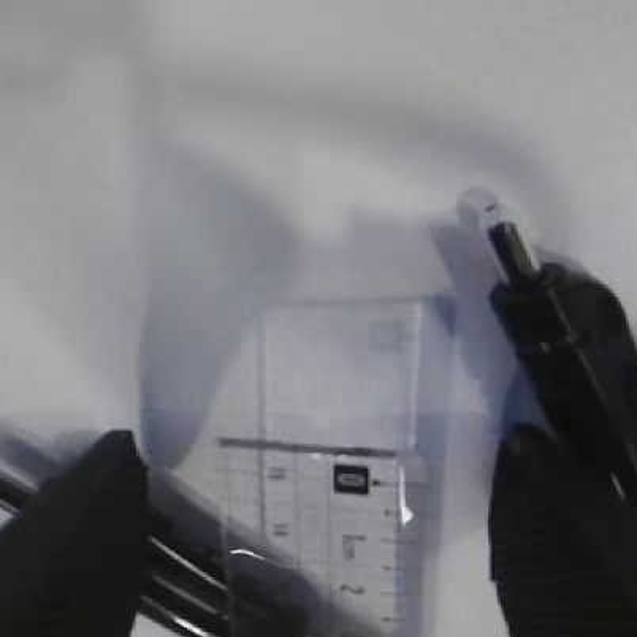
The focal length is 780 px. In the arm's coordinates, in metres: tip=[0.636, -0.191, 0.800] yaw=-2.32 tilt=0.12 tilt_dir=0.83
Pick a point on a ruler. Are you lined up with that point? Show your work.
Ruler: pixel (341, 461)
Spot straight below the gripper: (312, 450)
Error right in the picture ≈ 0.004 m
Error up in the picture ≈ 0.007 m
Picture right, in the arm's axes = (cos(yaw), sin(yaw)) = (cos(-2.32), sin(-2.32)) = (-0.681, -0.732)
Picture up, in the arm's axes = (-sin(yaw), cos(yaw)) = (0.732, -0.681)
Move = error right × picture right + error up × picture up = 0.004 × (-0.681, -0.732) + 0.007 × (0.732, -0.681) = (0.002, -0.008) m
Target = tip + move = (0.636, -0.191) + (0.002, -0.008) = (0.638, -0.199) m
Length of the move = √(0.002² + (-0.008)²) = 0.008 m
Lined up (within 0.02 m)? 0.008 < 0.02, so yes
